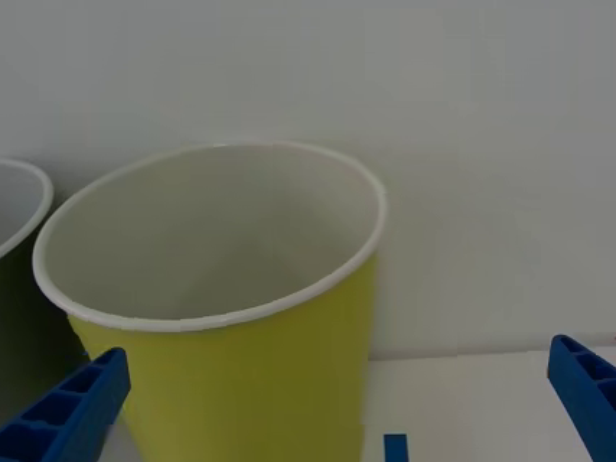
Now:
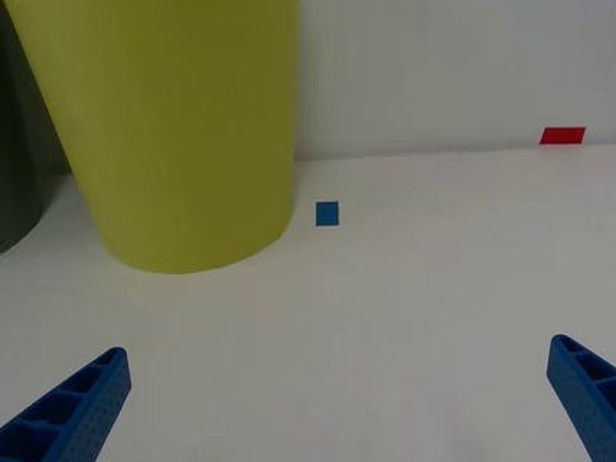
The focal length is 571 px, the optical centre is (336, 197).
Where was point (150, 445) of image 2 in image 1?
out of view
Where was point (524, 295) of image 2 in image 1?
out of view
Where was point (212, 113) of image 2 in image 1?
[289, 435]
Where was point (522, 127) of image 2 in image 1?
[598, 325]
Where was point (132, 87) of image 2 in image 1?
[207, 428]
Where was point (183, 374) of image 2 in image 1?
out of view
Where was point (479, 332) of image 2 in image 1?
out of view
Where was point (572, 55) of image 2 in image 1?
out of view
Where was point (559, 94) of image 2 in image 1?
out of view
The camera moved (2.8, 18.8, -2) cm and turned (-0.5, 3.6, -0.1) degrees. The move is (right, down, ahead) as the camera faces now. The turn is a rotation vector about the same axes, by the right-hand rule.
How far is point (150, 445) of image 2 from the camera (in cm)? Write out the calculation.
Same point in image 1: out of view, so can't triangulate
Depth ≈ 28.1 cm
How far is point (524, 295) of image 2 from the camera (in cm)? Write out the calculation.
Same point in image 1: out of view, so can't triangulate
Depth ≈ 37.7 cm
